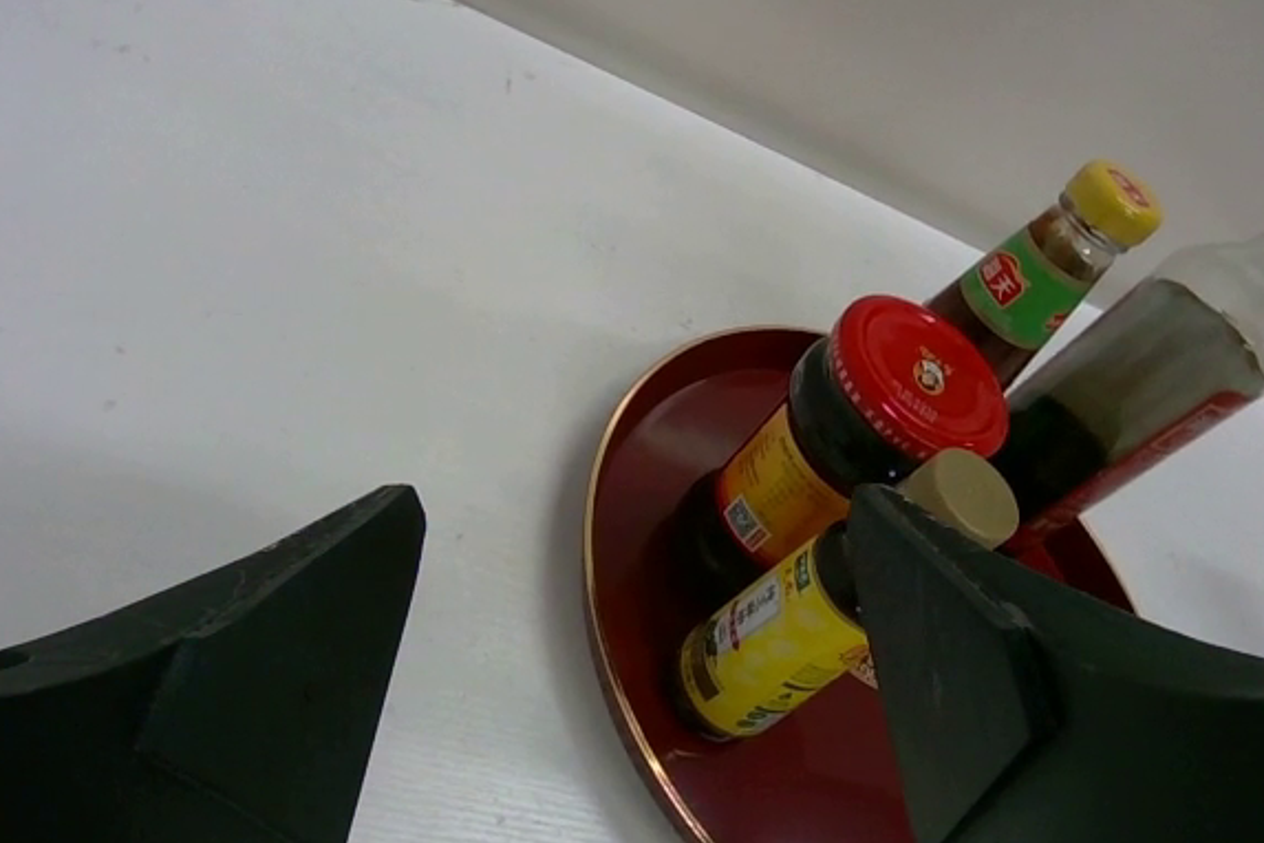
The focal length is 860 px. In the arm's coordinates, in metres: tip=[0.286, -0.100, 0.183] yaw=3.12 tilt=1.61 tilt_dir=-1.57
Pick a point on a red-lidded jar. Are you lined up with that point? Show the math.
Red-lidded jar: pixel (887, 391)
Going straight down, the gripper lands at: (396, 795)
Gap right in the image ≈ 0.096 m
Gap up in the image ≈ 0.091 m
Image right, in the arm's axes = (cos(yaw), sin(yaw)) = (cos(3.12), sin(3.12)) = (-1.000, 0.022)
Image up, in the arm's axes = (-sin(yaw), cos(yaw)) = (-0.022, -1.000)
Move = gap right × image right + gap up × image up = 0.096 × (-1.000, 0.022) + 0.091 × (-0.022, -1.000) = (-0.098, -0.089) m
Target = tip + move = (0.286, -0.100) + (-0.098, -0.089) = (0.188, -0.189) m
Distance to move = √((-0.098)² + (-0.089)²) = 0.132 m
Lined up (within 0.02 m)? 0.132 ≥ 0.02, so no
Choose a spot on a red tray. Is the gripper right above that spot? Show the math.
Red tray: pixel (795, 811)
Going straight down, the gripper lands at: (396, 795)
Gap right in the image ≈ 0.143 m
Gap up in the image ≈ 0.013 m
Image right, in the arm's axes = (cos(yaw), sin(yaw)) = (cos(3.12), sin(3.12)) = (-1.000, 0.022)
Image up, in the arm's axes = (-sin(yaw), cos(yaw)) = (-0.022, -1.000)
Move = gap right × image right + gap up × image up = 0.143 × (-1.000, 0.022) + 0.013 × (-0.022, -1.000) = (-0.143, -0.010) m
Target = tip + move = (0.286, -0.100) + (-0.143, -0.010) = (0.143, -0.110) m
Distance to move = √((-0.143)² + (-0.010)²) = 0.143 m
Lined up (within 0.02 m)? 0.143 ≥ 0.02, so no
